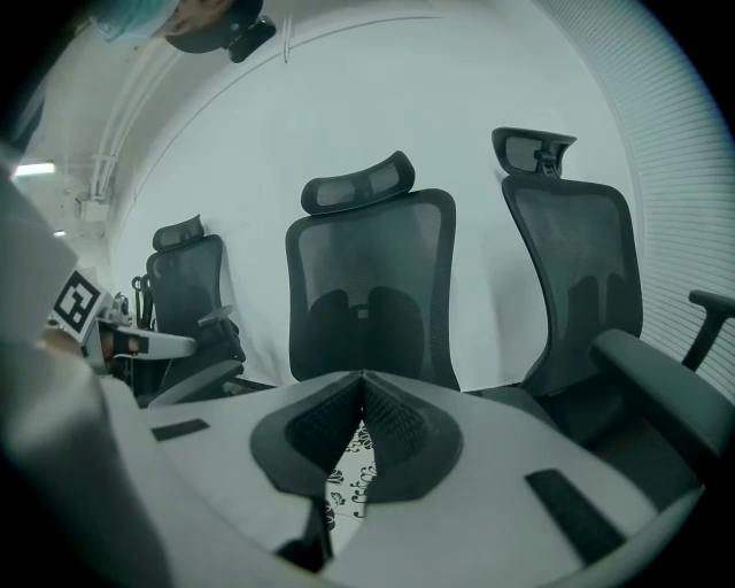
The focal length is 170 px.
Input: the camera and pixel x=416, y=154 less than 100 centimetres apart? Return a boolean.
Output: true
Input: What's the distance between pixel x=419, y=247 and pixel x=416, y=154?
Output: 41.5 centimetres
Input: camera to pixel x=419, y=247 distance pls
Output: 39.7 centimetres
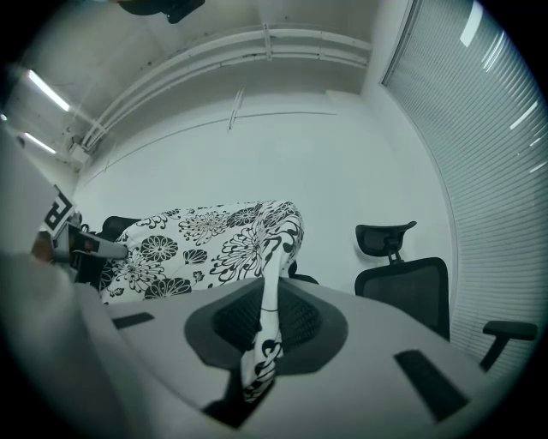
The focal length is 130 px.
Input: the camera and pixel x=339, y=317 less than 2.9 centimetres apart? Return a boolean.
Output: false
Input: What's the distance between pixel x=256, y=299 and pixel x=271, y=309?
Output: 1.5 centimetres
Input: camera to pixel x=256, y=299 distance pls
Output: 8.7 centimetres
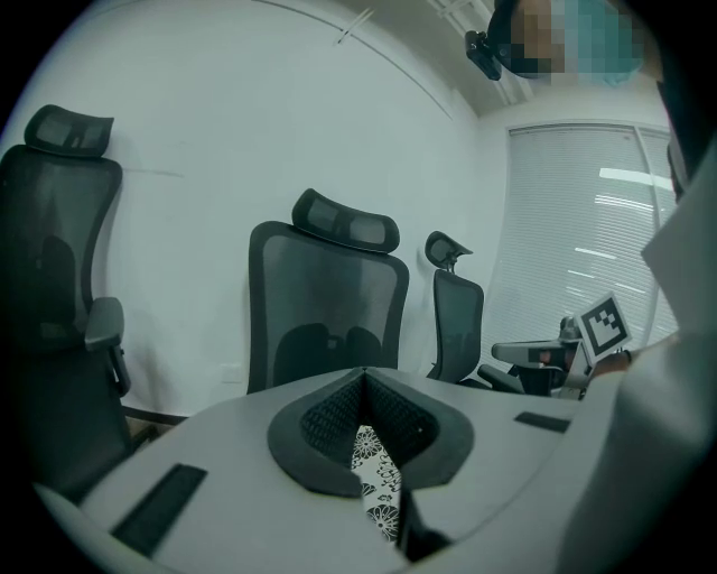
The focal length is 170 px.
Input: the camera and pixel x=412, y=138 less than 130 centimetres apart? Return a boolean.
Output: true
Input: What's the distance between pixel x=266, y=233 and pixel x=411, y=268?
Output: 72.7 centimetres
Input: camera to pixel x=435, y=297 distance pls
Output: 65.4 centimetres
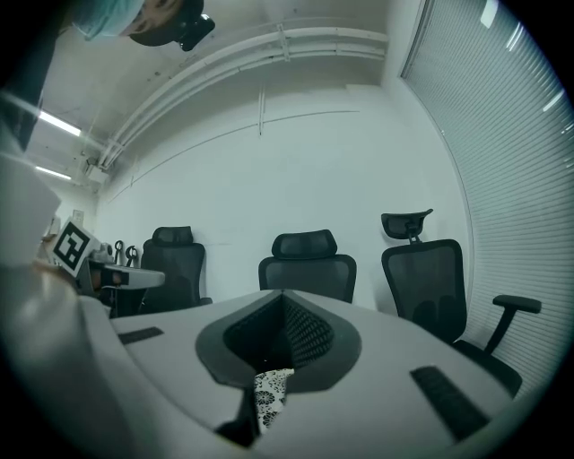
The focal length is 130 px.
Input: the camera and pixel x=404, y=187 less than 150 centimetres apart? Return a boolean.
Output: true
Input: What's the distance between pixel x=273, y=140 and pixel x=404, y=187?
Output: 106.1 centimetres
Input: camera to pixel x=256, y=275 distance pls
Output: 89.3 centimetres
